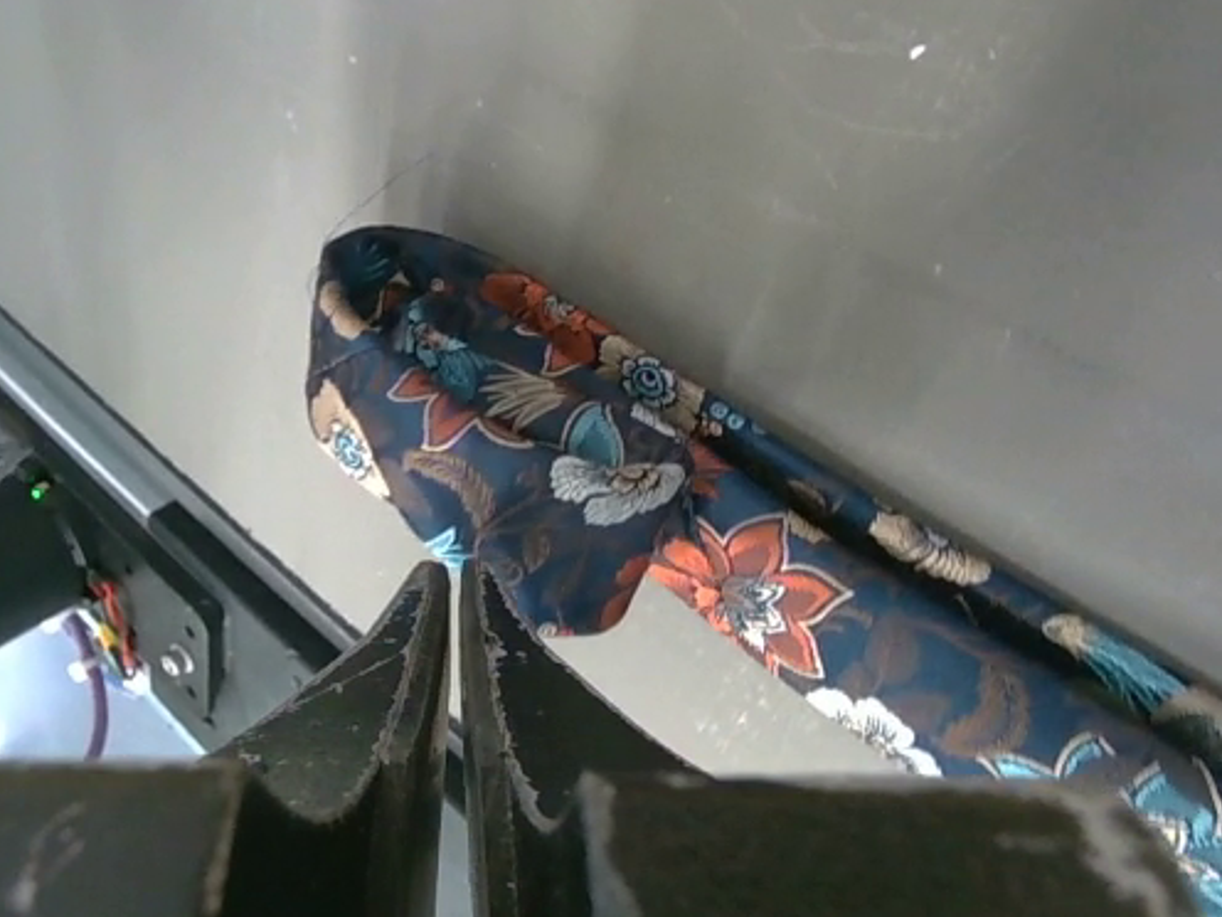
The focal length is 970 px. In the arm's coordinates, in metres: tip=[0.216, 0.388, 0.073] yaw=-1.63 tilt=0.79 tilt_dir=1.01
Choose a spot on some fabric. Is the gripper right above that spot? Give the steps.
Fabric: pixel (535, 444)
Spot straight below the gripper: (487, 555)
Error right in the image ≈ 0.003 m
Error up in the image ≈ 0.018 m
Image right, in the arm's axes = (cos(yaw), sin(yaw)) = (cos(-1.63), sin(-1.63)) = (-0.059, -0.998)
Image up, in the arm's axes = (-sin(yaw), cos(yaw)) = (0.998, -0.059)
Move = error right * image right + error up * image up = 0.003 * (-0.059, -0.998) + 0.018 * (0.998, -0.059) = (0.018, -0.004) m
Target = tip + move = (0.216, 0.388) + (0.018, -0.004) = (0.234, 0.384) m
Length of the move = sqrt(0.018^2 + (-0.004)^2) = 0.018 m
Lined up (within 0.02 m)? 0.018 < 0.02, so yes
